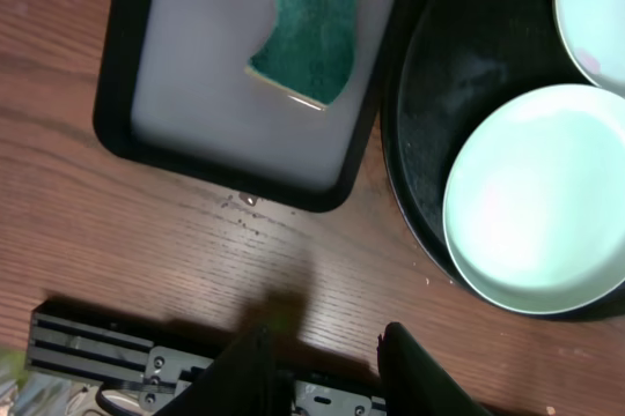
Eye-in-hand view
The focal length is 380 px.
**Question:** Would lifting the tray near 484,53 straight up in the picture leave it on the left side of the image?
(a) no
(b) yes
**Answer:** a

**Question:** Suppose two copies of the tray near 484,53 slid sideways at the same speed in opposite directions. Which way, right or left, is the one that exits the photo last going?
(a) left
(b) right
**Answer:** a

